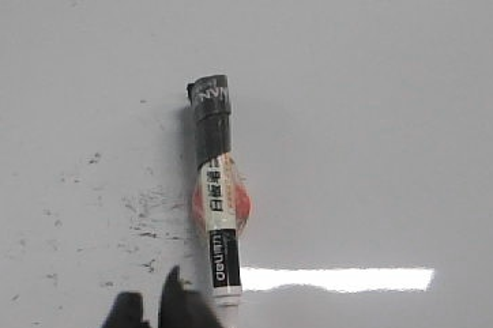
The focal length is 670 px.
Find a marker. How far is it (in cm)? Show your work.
Position in the image: (221, 200)
Edge pixels: (200, 79), (238, 307)
Apparent size = √((238 − 200)² + (307 − 79)²) = 231 px
Actual size ≈ 11.6 cm
Distance from the camera = focal length × actual size / apparent size = 670 × 11.6 / 231 = 33.6 cm
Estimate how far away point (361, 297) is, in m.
0.343
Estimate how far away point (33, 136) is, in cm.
36.1
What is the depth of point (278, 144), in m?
0.359
